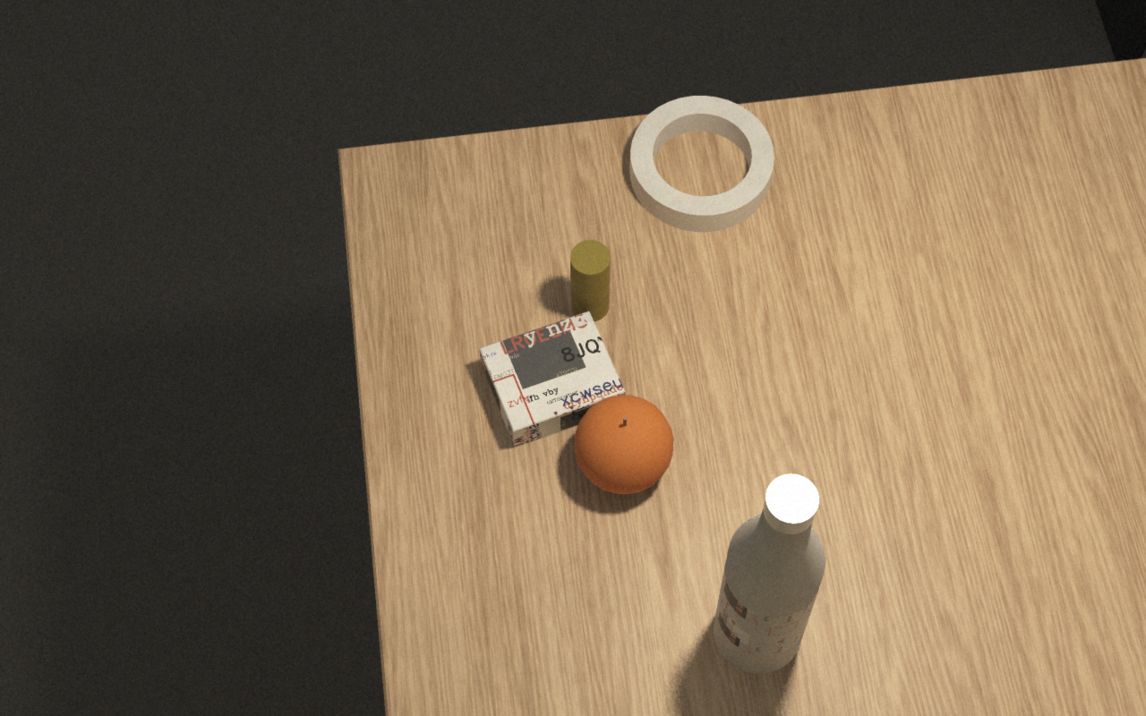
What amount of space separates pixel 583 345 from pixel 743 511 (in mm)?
165

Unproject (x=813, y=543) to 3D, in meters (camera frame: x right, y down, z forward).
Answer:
(0.143, 0.111, 1.056)

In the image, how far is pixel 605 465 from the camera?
1.21 m

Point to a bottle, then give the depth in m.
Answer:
(771, 579), 1.056 m

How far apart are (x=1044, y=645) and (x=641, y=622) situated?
10.74 inches

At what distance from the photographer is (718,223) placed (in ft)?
4.41

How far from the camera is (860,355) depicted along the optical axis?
1.30m

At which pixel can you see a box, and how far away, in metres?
[549, 377], 1.266 metres

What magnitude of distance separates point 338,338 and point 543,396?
1.04 metres

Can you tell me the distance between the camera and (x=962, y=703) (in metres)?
1.18

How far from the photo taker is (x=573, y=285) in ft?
4.21

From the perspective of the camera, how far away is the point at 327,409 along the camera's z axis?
7.257ft

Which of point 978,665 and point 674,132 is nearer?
point 978,665

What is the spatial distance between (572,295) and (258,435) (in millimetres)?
988

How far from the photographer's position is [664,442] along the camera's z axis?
1216mm

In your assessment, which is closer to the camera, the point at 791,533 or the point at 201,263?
the point at 791,533

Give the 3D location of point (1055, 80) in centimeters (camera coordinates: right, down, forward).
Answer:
(38.5, -22.2, 141.6)

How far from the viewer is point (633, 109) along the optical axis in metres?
2.42
